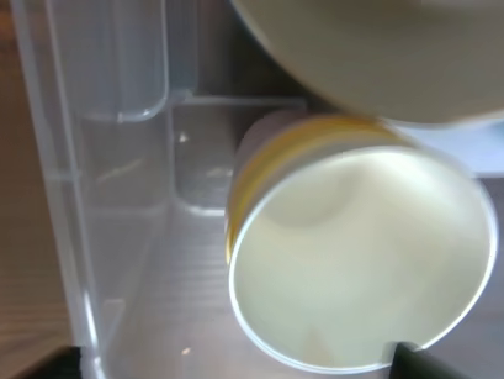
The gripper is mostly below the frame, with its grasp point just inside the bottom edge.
remaining end effector advance to the container at (154, 80) ... 0.159 m.
the container at (154, 80) L/R of the fingertips ... Left.
Wrist image vertical direction from the gripper axis for the container at (154, 80) ... Up.
